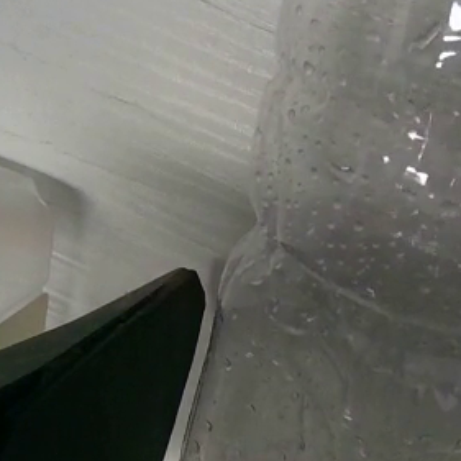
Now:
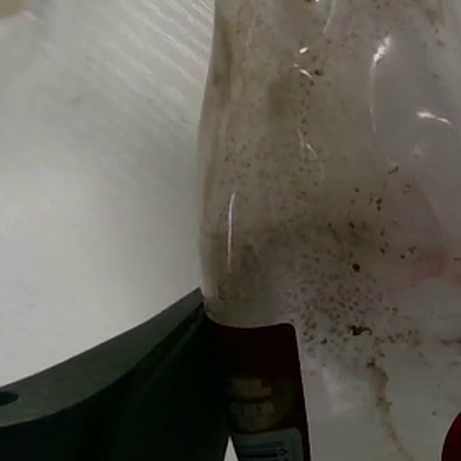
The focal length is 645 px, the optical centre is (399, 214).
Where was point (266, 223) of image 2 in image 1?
moved
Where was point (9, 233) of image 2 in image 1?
out of view
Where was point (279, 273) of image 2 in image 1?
moved
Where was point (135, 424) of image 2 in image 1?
on the gripper
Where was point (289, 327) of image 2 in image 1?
moved
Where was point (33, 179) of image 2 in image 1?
out of view
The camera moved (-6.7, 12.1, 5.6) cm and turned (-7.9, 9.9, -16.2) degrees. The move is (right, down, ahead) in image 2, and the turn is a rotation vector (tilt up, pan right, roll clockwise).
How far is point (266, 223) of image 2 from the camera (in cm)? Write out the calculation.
Same point in image 1: it moved, so can't triangulate
Estimated depth ≈ 10.5 cm
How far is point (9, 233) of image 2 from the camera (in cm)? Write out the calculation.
Same point in image 1: out of view, so can't triangulate
Estimated depth ≈ 16.5 cm
